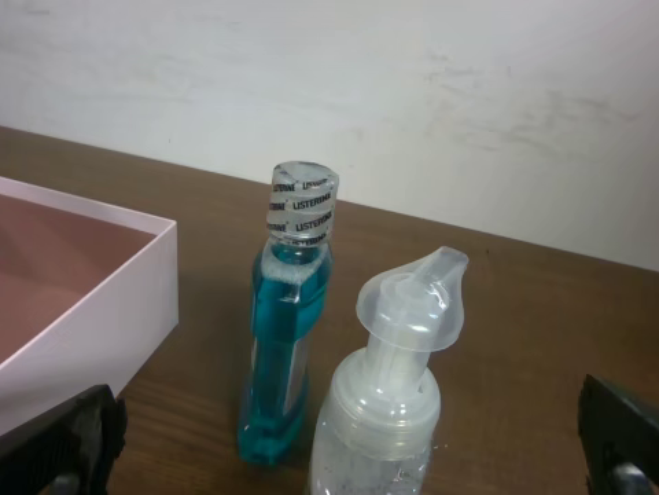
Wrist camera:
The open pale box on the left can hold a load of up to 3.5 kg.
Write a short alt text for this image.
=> Two bottles on a brown wooden table next to an open pale box.
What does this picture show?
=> A bottle of blue-green mouthwash and a clear pump bottle stand on a dark brown wooden surface beside part of a pale box, with a white wall behind and black gripper fingers at the lower edges.
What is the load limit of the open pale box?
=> 3.5 kg
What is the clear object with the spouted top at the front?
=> It is a clear plastic pump bottle.
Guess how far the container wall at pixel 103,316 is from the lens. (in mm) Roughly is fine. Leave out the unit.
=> 250
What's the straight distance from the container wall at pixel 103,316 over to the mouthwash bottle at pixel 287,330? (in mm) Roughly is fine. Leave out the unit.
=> 114
